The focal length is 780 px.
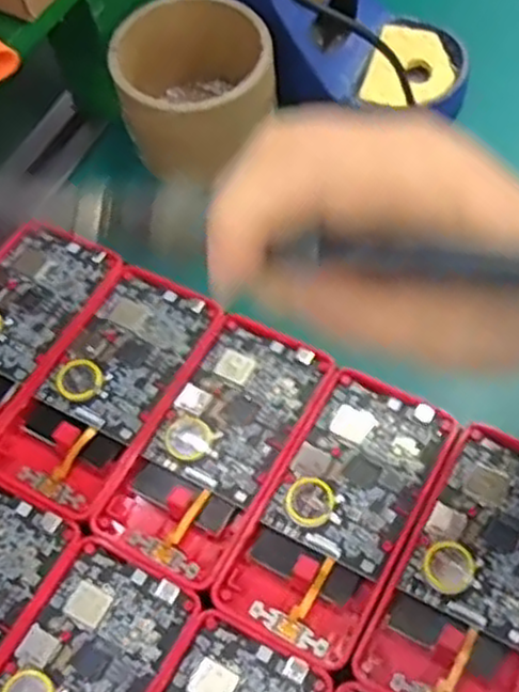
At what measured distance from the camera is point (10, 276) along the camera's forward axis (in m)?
0.408

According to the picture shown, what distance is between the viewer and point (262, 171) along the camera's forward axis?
0.613ft

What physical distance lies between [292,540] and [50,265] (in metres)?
0.191

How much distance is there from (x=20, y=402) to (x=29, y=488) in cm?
4.4

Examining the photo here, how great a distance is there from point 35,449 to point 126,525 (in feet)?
0.196

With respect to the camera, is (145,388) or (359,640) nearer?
(359,640)

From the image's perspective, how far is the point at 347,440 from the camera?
0.349 m

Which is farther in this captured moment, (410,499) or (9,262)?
(9,262)

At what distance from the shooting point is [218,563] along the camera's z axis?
327 mm

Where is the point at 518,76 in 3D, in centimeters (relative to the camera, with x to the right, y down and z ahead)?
(23.3, -24.2, 69.9)

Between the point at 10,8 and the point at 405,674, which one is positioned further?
the point at 10,8

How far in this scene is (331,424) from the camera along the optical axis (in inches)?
13.92

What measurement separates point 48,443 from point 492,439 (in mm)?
203

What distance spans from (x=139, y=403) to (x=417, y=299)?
188 mm

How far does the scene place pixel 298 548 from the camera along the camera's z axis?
328 millimetres

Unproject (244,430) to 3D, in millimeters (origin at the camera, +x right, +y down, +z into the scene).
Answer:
(-7, 39, 357)

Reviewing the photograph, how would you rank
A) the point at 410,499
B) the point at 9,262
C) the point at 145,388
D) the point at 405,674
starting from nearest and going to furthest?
the point at 405,674 → the point at 410,499 → the point at 145,388 → the point at 9,262

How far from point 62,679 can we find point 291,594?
0.318 feet

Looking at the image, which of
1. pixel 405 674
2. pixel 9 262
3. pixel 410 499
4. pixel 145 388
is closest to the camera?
pixel 405 674

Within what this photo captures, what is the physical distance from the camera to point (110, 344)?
38.4 centimetres

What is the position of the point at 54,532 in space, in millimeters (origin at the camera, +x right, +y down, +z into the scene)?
(-89, 81, 342)

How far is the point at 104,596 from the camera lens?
327mm

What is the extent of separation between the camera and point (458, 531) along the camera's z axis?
0.323 meters
